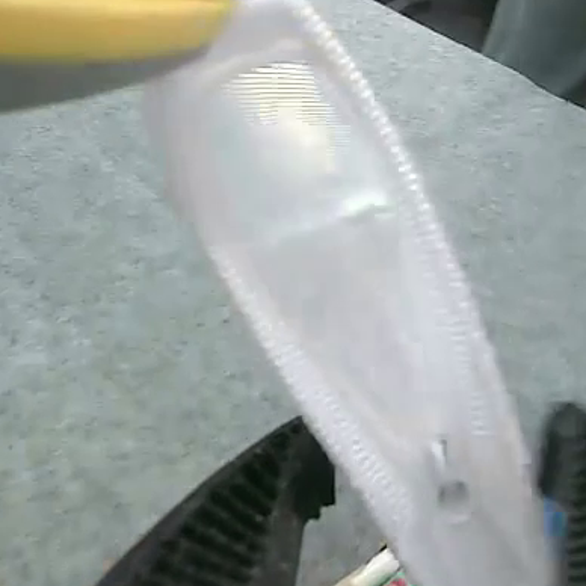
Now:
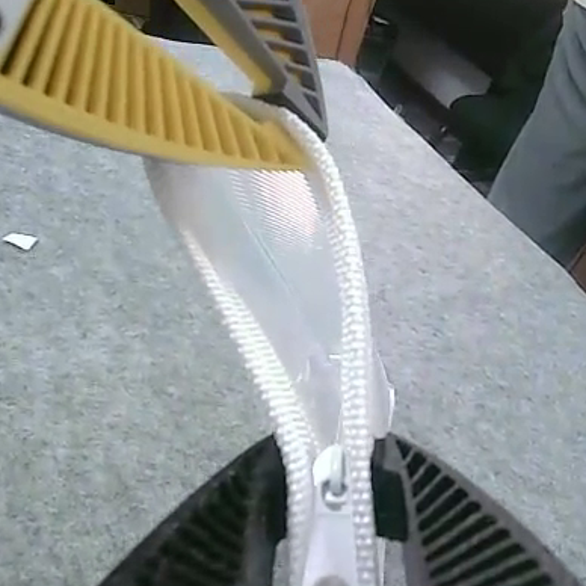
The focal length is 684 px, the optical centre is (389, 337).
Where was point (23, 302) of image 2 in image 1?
out of view
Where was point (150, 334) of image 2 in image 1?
[83, 313]
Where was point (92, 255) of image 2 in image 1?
out of view
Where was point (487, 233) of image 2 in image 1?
[422, 60]
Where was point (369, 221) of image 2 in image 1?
hidden
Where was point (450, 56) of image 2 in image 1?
out of view
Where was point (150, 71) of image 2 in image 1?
out of view
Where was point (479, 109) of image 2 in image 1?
out of view
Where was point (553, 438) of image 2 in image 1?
[543, 273]
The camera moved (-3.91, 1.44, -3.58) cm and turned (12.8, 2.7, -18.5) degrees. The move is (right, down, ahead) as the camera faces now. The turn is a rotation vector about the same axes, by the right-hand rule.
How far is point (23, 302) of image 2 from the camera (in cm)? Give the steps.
Match in image 1: out of view, so can't triangulate
Depth ≈ 34.5 cm
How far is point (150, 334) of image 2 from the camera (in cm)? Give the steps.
Match in image 1: (83, 313)
Lens distortion: small
With the camera's turn undone = (83, 313) rotated by (-12.8, -2.7, 18.5) degrees = (43, 361)
Parallax in x = 43 - 150 = -107 px
Pixels from centre = 43 - 389 = -346 px
Depth = (focal length · move right - pixels from centre · move ahead) / parallax = (684 · (-3.91) - (-346) · (-3.58)) / (-107) = (-2674.44 - 1238.68) / (-107) = -3913.12 / (-107) = 36.6 cm
